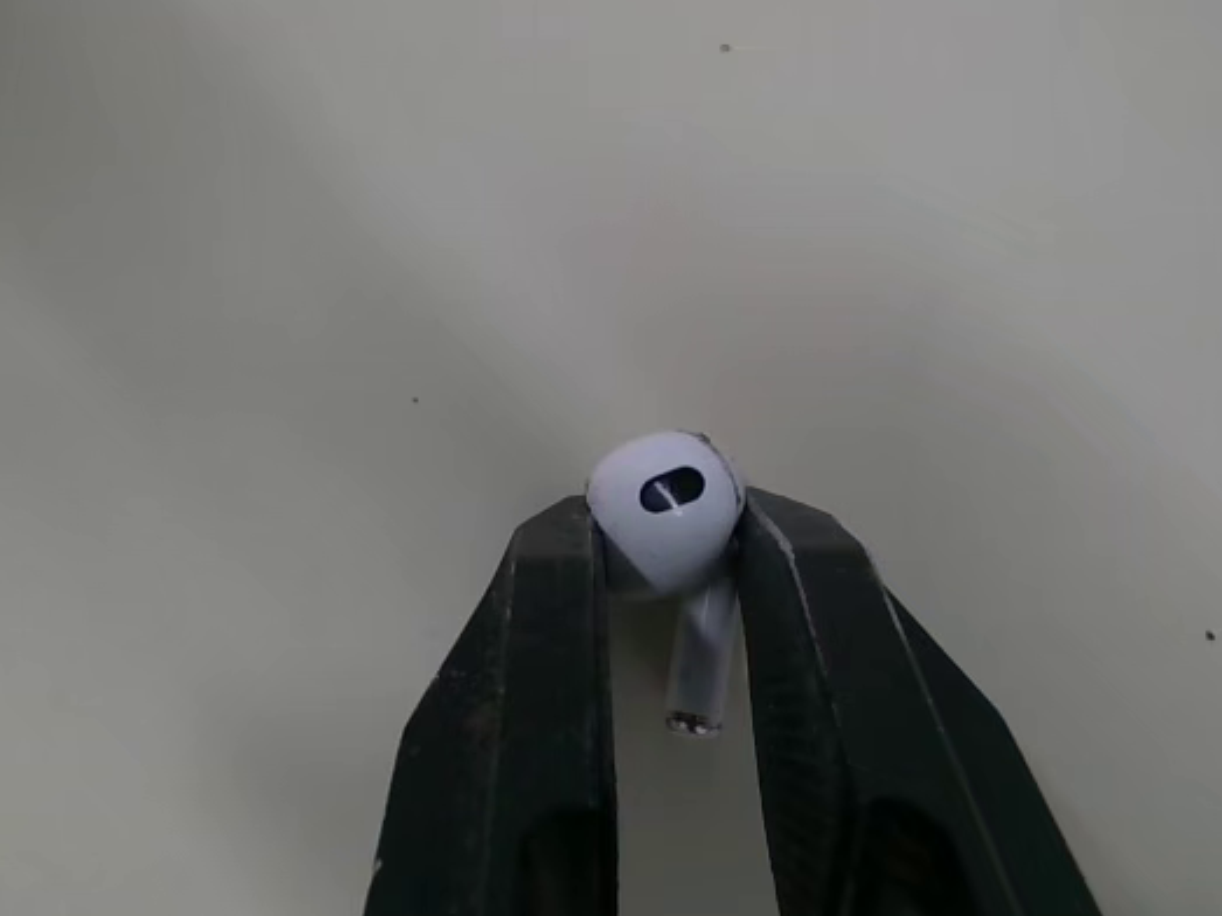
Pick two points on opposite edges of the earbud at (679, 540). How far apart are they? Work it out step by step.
True size ≈ 2.8 cm
Edge pixels: (649, 438), (726, 700)
Size in pixels = sqrt((726 - 649)^2 + (700 - 438)^2) = 273 px
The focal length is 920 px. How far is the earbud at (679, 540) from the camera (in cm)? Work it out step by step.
Distance from the camera = focal length * true size / size in pixels = 920 * 2.8 / 273 = 9.4 cm
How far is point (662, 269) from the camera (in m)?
0.115
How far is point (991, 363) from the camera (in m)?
0.111
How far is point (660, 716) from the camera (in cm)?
10.2
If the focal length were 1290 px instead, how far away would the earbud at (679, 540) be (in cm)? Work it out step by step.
Distance from the camera = focal length * true size / size in pixels = 1290 * 2.8 / 273 = 13.2 cm
